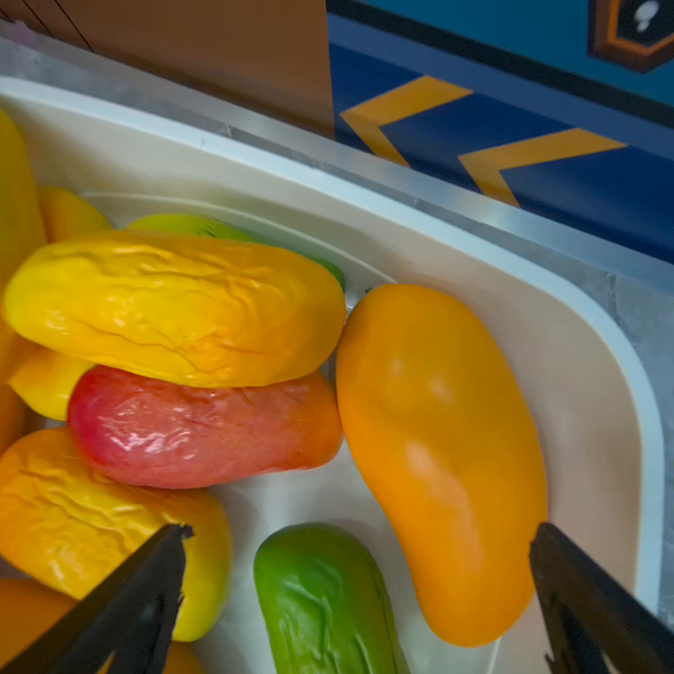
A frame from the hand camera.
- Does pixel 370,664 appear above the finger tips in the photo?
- no
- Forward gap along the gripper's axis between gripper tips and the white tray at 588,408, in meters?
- 0.071 m
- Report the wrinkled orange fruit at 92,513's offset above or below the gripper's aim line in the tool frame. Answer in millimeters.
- down by 48 mm
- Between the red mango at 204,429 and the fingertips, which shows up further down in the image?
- the fingertips
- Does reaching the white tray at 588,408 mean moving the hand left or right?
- right
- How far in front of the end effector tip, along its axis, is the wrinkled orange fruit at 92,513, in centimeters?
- 4.6 cm
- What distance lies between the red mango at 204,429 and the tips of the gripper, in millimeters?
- 87 mm
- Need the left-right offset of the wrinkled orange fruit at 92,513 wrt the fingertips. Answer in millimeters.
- left by 112 mm
